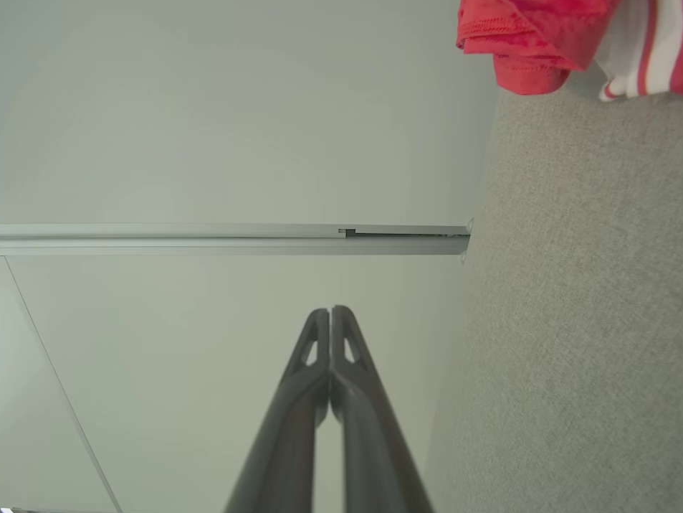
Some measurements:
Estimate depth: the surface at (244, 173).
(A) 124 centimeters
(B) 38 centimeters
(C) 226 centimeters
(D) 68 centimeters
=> (D)
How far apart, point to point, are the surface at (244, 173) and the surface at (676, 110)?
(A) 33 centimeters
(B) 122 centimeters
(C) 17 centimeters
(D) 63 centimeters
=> (D)
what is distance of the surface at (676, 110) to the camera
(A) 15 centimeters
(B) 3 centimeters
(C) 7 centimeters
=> (A)
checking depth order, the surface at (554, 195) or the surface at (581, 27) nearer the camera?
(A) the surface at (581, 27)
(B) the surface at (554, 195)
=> (A)
